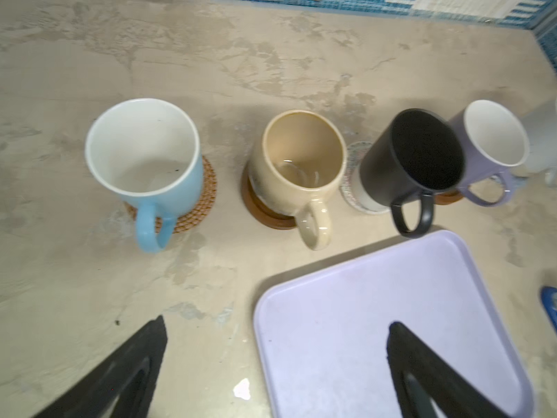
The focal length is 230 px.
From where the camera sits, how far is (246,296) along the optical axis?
10.53 inches

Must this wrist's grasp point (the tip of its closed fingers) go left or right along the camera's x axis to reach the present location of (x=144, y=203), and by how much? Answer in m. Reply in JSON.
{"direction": "left", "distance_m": 0.102}

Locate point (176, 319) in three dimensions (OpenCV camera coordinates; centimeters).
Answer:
(-10.8, 10.9, 24.9)

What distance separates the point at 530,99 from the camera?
464 mm

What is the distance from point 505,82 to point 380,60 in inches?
10.88

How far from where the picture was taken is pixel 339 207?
32.0 centimetres

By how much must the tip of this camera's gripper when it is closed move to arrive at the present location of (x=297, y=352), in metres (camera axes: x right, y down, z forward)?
(0.021, 0.099, 0.163)

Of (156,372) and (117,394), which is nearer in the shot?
(117,394)

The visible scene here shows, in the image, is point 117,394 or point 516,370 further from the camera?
point 516,370

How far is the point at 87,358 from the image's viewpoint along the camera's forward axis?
227mm

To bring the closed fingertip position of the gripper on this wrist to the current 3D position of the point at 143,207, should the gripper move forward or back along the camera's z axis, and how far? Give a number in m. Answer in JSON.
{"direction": "forward", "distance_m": 0.082}

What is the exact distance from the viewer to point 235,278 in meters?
0.271

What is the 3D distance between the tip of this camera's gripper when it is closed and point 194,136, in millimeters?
156

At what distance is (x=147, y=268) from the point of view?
0.846 feet

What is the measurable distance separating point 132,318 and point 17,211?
16.7cm

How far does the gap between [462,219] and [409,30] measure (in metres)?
0.364

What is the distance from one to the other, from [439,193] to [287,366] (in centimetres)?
22.9

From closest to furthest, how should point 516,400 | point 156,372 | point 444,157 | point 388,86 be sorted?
point 156,372 → point 444,157 → point 516,400 → point 388,86

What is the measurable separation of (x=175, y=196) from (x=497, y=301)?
0.426 metres

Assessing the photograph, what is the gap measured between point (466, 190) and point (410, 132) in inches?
5.29

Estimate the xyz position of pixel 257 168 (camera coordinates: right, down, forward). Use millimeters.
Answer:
(-21, -38, 228)

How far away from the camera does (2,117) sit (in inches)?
10.87

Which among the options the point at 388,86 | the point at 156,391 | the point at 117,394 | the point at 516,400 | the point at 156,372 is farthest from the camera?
the point at 388,86

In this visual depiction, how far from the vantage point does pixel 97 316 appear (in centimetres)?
23.8

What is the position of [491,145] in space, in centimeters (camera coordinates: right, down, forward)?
(29.6, -8.3, 32.3)

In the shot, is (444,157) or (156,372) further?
(444,157)

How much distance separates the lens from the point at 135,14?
35.4 centimetres
